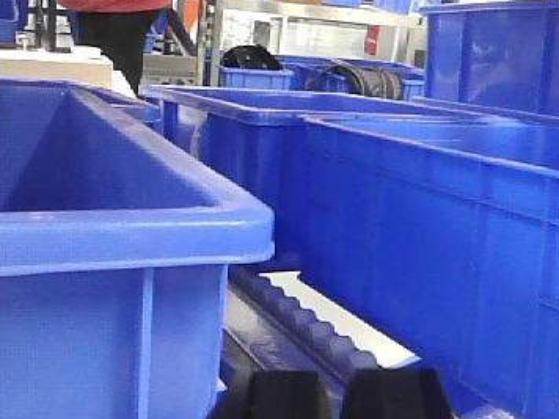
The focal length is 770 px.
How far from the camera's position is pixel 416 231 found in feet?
1.881

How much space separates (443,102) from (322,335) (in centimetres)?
61.5

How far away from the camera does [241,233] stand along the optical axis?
0.860ft

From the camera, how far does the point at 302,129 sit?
761 millimetres

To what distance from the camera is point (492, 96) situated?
44.14 inches

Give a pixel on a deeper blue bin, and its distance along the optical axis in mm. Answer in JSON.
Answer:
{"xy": [25, 325], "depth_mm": 252}

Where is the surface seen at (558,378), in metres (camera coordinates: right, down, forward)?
(0.166, 0.101, 0.456)

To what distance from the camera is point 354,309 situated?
2.184ft

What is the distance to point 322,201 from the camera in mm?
710

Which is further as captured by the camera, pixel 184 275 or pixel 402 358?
pixel 402 358

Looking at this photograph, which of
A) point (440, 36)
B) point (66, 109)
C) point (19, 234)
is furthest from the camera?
point (440, 36)

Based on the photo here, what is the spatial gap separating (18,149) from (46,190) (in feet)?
0.136

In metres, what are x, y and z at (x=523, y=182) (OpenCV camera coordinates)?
(0.149, -0.016, 0.468)

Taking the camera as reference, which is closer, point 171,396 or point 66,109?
point 171,396

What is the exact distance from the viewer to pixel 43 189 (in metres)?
0.682

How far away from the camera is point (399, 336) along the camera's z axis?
603 mm

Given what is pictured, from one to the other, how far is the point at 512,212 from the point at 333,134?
0.238 meters

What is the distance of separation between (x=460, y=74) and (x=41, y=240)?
1.028 meters
